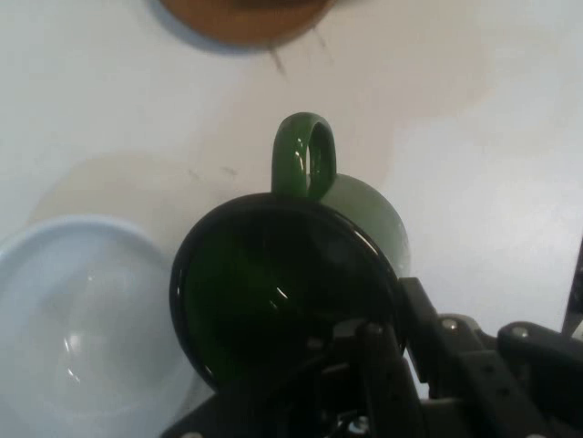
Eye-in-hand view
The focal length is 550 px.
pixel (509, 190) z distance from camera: 353 mm
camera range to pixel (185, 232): 370 mm
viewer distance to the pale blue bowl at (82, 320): 357 mm
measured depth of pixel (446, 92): 364 mm
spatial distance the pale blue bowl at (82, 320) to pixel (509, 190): 286 mm
